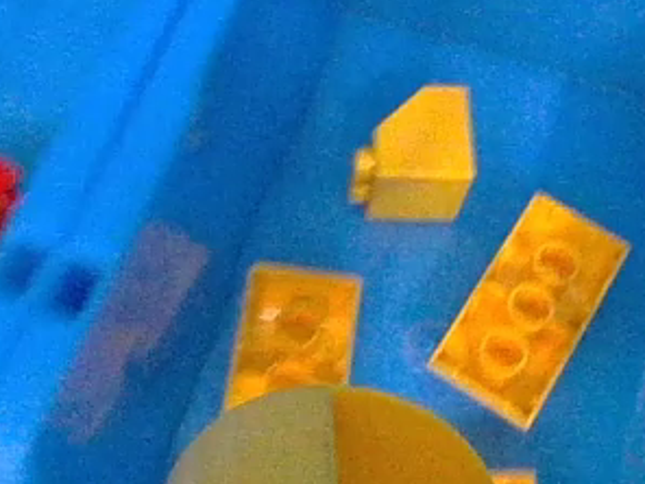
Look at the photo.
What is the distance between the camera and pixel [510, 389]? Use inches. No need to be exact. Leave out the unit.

9

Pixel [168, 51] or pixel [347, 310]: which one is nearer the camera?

pixel [168, 51]

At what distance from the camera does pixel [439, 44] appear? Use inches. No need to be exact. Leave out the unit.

12

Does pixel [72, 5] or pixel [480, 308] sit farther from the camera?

pixel [72, 5]

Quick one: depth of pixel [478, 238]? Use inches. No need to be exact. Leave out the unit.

11

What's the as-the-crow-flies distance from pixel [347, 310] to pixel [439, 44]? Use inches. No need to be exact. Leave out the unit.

4

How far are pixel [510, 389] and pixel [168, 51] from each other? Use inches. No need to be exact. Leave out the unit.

5

